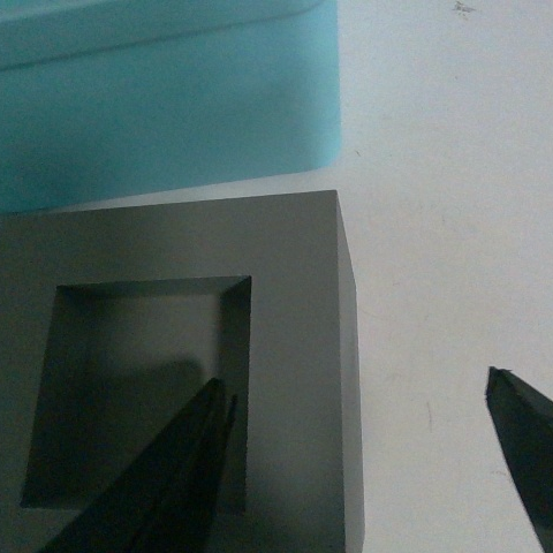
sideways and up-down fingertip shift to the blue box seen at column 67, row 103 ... 0.08m left, then 0.05m up
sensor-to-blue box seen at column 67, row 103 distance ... 0.14m
